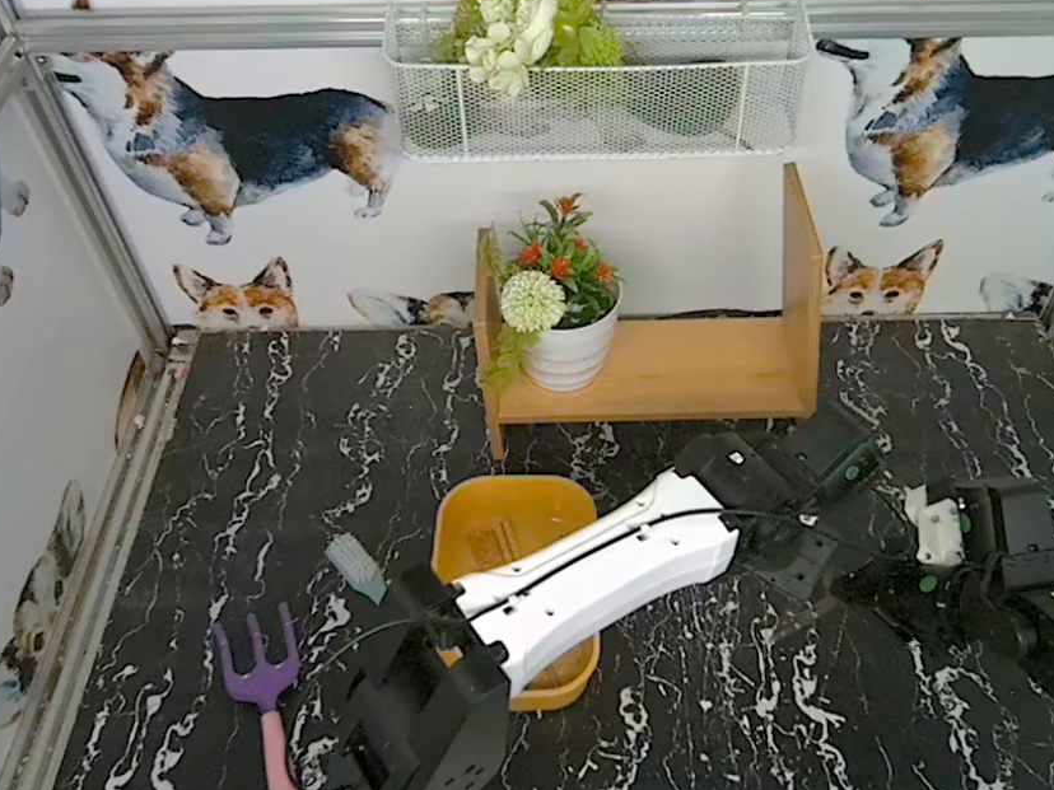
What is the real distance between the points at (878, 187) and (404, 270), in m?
0.586
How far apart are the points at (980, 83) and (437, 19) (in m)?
0.580
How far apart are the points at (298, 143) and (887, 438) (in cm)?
76.2
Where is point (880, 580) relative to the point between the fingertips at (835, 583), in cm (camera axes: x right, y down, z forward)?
0.7, -2.2, -10.8
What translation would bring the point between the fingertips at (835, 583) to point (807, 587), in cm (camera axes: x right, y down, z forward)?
-5.7, -2.0, -12.6
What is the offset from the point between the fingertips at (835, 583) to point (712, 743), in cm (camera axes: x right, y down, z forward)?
-11.5, 15.2, 0.5
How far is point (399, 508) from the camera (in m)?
1.066
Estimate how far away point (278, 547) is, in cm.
103.7
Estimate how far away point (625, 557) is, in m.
0.571
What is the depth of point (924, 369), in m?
1.198
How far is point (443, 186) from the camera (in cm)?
111.9
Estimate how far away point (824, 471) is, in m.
0.664
